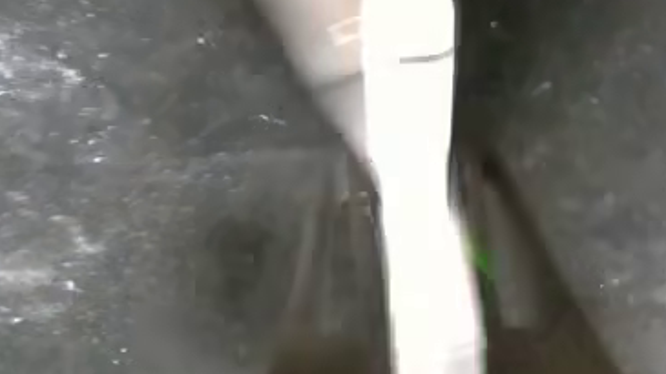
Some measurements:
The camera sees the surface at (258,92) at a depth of 10.8 cm.
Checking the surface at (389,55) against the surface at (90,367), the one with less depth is the surface at (389,55).
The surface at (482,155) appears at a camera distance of 11.6 cm.
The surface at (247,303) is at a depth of 14.1 cm.
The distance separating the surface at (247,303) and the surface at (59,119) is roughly 6.0 cm.
